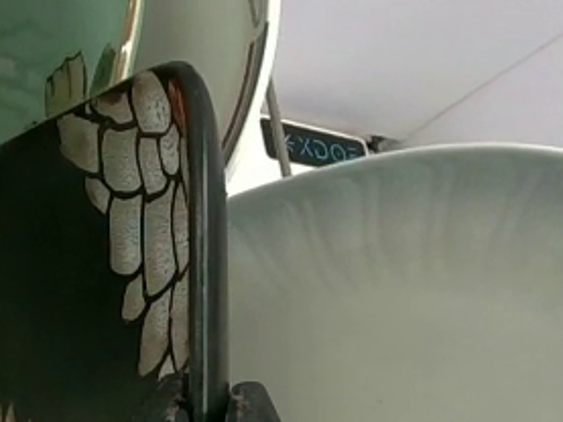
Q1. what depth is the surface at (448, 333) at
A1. 23.1 cm

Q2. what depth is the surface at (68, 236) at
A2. 17.3 cm

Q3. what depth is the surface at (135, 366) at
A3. 15.1 cm

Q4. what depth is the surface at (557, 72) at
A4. 60.8 cm

